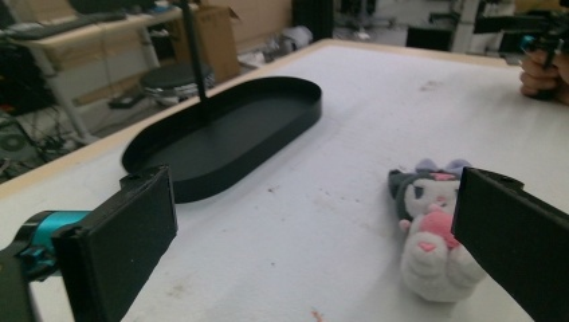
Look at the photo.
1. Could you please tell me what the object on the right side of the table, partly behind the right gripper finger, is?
It appears to be a soft plush toy with white, grey and pink parts.
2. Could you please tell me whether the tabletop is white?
Yes, the tabletop is white.
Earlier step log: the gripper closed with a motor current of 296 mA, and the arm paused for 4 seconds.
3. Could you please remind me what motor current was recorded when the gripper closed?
The recorded motor current was 296 mA.
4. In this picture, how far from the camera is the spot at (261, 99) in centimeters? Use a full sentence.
The photo places the spot at (261, 99) at a depth of 49.4 centimetres.
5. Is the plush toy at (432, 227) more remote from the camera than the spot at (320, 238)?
no
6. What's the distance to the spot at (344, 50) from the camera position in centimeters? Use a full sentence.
The depth of the spot at (344, 50) is 70.8 centimetres.
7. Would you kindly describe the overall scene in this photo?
The photo shows a white tabletop with a light wooden edge, seen from between two dark gripper fingers. A black container with rounded ends and a soft toy rest on the table. Behind it is a cluttered room with a desk, a stool and a cardboard box, and someone's hand is visible at the far right.
